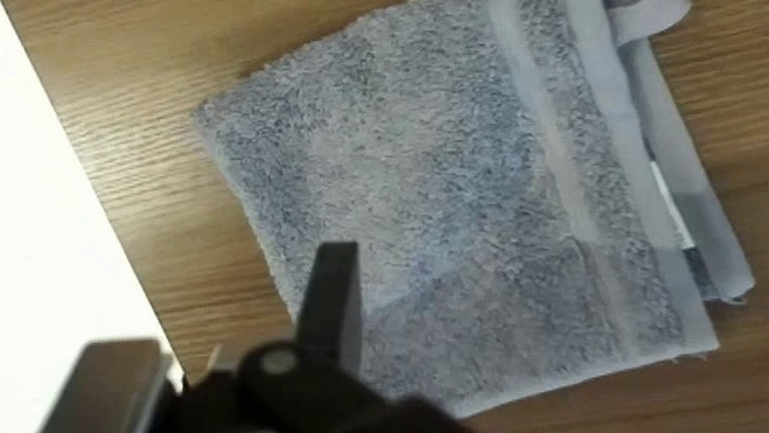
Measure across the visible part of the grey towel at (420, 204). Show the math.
Physical size ~ 17.6 cm
Edges: (263, 246), (687, 135)
Apparent size = sqrt((687 - 263)**2 + (246 - 135)**2) = 438 px
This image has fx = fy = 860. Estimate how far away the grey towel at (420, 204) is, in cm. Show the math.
Depth = focal length * physical size / apparent size = 860 * 17.6 / 438 = 34.6 cm
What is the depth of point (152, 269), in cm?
40.6
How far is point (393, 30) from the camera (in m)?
0.316
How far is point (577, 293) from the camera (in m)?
0.329
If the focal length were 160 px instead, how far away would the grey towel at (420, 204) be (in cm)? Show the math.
Depth = focal length * physical size / apparent size = 160 * 17.6 / 438 = 6.4 cm
